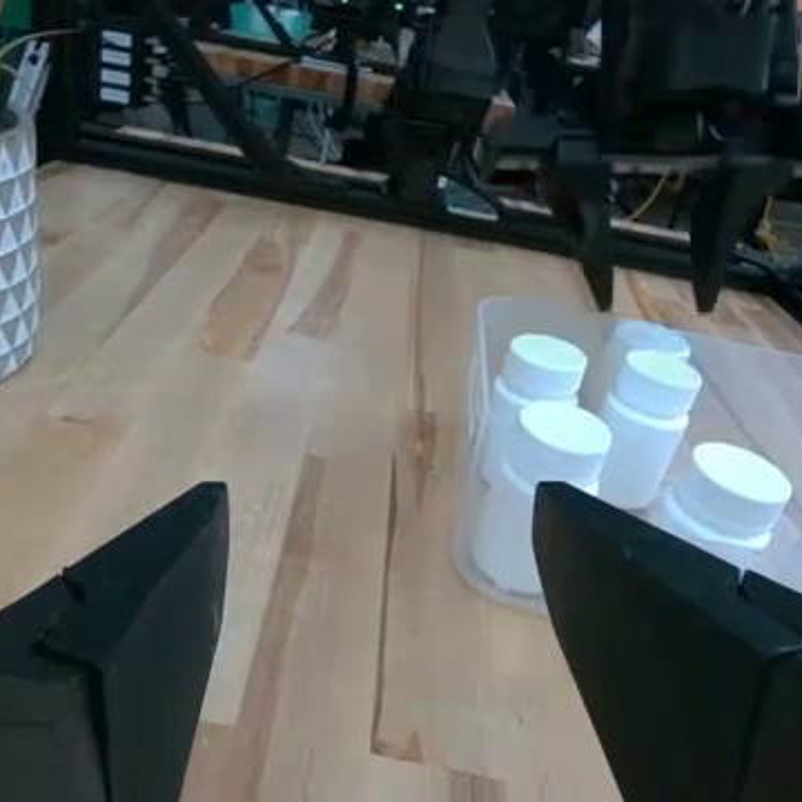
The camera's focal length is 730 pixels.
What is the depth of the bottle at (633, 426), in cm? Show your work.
Real span ≈ 3.4 cm
Edges: (602, 412), (675, 445)
Span in the image = sqrt((675 - 602)^2 + (445 - 412)^2) = 80 px
Distance = focal length * real span / span in the image = 730 * 3.4 / 80 = 31.0 cm
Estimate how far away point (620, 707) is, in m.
0.082
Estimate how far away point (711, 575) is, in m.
0.073
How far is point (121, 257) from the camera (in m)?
0.554
